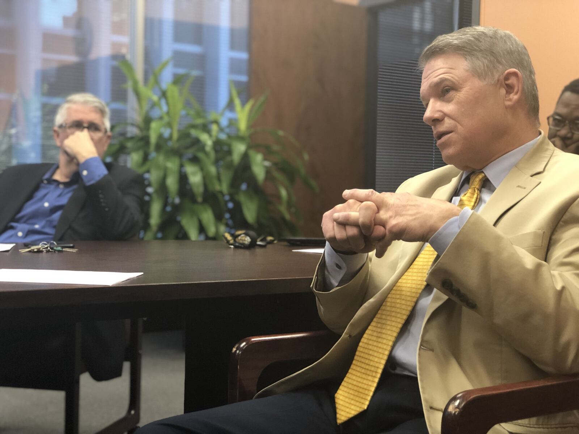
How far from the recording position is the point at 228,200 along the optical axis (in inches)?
165

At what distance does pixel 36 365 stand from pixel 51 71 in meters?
3.12

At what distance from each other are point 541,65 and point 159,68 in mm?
2927

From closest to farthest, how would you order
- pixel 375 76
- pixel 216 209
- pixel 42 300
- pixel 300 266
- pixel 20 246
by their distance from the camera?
pixel 42 300, pixel 300 266, pixel 20 246, pixel 216 209, pixel 375 76

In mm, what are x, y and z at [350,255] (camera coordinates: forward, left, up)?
(1343, -131, -84)

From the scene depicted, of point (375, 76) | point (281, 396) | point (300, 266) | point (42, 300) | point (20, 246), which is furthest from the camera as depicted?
point (375, 76)

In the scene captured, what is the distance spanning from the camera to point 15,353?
79.3 inches

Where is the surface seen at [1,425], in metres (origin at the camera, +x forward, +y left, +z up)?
(2.79, 1.29, -0.93)

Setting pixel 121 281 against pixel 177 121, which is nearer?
pixel 121 281

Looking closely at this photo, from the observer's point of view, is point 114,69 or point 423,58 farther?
point 114,69

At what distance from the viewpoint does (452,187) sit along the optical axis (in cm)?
143

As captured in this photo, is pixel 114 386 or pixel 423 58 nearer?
pixel 423 58

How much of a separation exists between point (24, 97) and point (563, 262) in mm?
4268

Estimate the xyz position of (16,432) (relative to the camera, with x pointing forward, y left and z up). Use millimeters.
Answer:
(2695, 1182, -934)

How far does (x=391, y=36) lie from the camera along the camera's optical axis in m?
5.08

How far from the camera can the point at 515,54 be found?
1.33 metres

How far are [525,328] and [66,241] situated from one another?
220 cm

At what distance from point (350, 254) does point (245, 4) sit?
416 cm

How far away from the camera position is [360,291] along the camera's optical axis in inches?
55.9

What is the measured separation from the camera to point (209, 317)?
4.91 ft

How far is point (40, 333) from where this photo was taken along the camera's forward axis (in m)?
2.04

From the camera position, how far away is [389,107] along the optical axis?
7.80 ft

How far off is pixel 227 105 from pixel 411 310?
3.52 m
